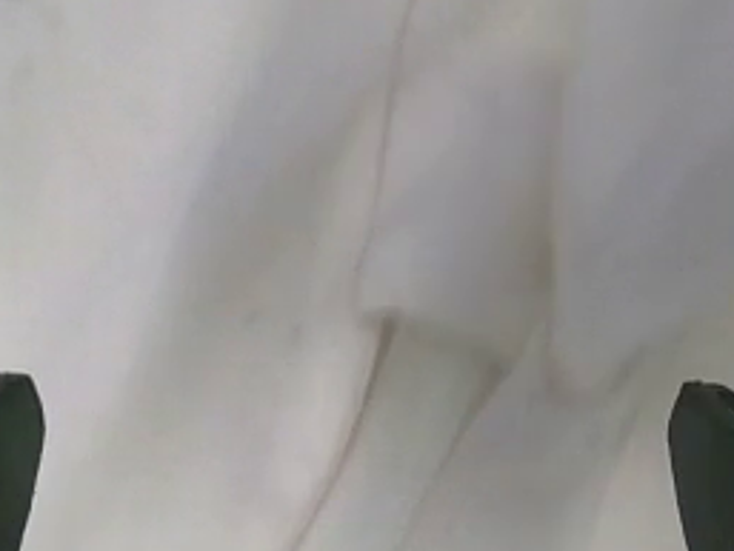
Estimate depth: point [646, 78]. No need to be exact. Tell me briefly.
The z-distance from the camera to point [646, 78] is 0.19 meters.

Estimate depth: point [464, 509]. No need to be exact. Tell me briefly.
The z-distance from the camera to point [464, 509] is 0.21 meters.

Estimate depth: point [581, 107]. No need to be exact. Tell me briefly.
The z-distance from the camera to point [581, 107] is 0.20 meters.

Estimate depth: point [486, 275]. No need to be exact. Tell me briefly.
The z-distance from the camera to point [486, 275] is 0.20 meters.

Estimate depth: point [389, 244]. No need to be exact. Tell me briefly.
The z-distance from the camera to point [389, 244] is 0.21 meters.

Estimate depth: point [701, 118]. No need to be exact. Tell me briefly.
The z-distance from the camera to point [701, 118] is 0.19 meters.

